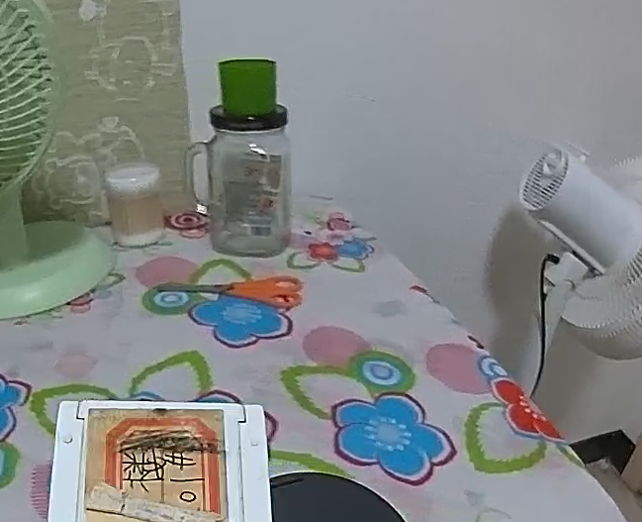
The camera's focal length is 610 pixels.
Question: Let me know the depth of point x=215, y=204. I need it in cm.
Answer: 57 cm

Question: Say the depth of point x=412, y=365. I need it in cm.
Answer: 45 cm

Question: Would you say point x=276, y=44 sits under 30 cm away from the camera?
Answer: no

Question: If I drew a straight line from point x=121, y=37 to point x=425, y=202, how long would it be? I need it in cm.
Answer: 44 cm

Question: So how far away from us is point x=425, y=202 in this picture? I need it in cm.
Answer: 82 cm

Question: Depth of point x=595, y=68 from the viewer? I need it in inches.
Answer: 33 in

